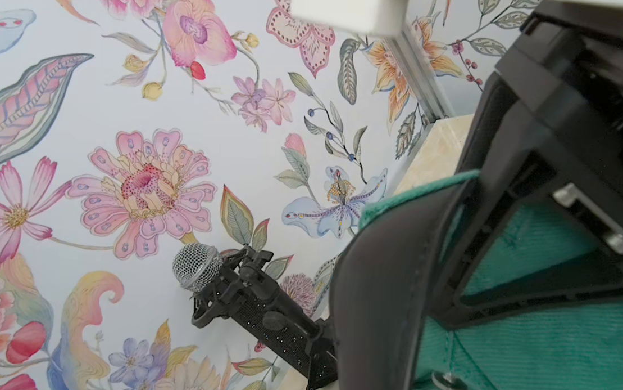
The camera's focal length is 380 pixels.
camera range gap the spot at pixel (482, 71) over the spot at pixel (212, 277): 25 cm
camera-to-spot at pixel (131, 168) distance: 47 cm
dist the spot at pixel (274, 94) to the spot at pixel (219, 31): 10 cm
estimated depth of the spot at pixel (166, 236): 49 cm
